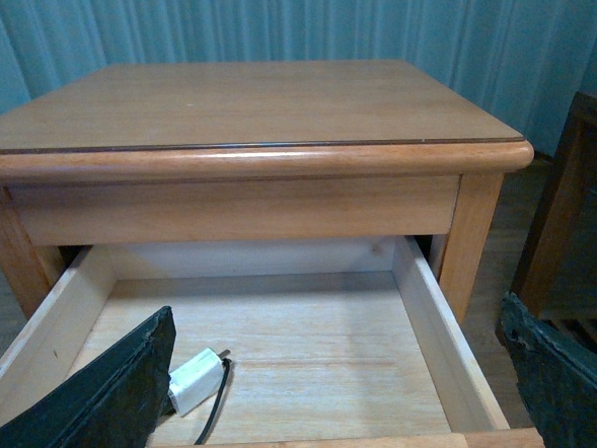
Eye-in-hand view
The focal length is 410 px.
From the lens, the charger at (195, 381) is about 12.4 inches away.
From the lens, the open drawer at (431, 333) is about 13.6 inches away.
From the lens, pixel (78, 24) is about 43.3 inches away.
